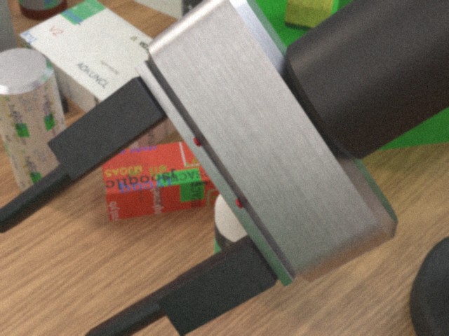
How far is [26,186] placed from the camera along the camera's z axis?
580 millimetres

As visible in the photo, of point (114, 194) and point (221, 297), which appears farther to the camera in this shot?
point (114, 194)

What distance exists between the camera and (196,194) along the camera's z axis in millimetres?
576

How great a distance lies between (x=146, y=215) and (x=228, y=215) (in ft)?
0.420

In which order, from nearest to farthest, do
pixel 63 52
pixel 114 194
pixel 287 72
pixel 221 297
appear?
pixel 287 72 → pixel 221 297 → pixel 114 194 → pixel 63 52

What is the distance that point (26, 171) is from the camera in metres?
0.561

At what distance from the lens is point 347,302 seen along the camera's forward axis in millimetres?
534

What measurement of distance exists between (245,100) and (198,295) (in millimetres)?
96

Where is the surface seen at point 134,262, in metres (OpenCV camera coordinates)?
(-0.075, 0.079, 0.552)

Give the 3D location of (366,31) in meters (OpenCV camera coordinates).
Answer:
(0.055, -0.053, 0.256)

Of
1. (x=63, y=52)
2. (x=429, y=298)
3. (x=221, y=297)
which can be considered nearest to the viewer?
(x=221, y=297)

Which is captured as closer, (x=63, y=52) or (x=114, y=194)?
(x=114, y=194)

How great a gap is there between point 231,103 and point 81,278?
0.997ft

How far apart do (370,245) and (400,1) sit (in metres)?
0.106

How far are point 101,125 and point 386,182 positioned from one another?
1.230ft

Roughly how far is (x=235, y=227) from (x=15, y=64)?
212 mm

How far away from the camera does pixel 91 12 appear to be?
708 millimetres

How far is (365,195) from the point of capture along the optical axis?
0.285 metres

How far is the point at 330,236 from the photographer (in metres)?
0.291

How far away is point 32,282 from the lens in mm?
538

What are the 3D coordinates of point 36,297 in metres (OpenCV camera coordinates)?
(-0.150, 0.104, 0.529)

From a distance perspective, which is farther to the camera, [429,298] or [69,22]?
[69,22]

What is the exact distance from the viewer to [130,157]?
0.577 metres
